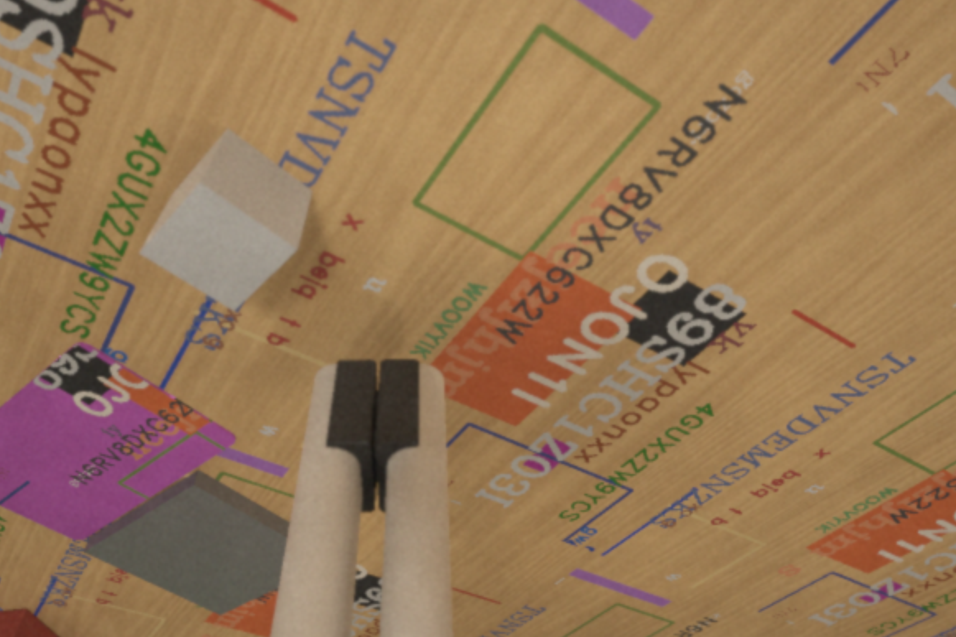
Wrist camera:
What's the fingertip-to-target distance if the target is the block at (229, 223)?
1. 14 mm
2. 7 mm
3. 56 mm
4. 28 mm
3. 56 mm
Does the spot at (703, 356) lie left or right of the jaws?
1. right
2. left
1. right
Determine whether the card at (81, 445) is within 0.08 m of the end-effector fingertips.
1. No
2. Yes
1. No
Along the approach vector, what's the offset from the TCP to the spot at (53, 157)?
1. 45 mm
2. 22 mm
2. 22 mm
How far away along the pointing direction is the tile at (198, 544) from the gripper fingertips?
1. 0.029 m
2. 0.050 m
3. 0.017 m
3. 0.017 m
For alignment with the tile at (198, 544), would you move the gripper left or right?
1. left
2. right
1. left
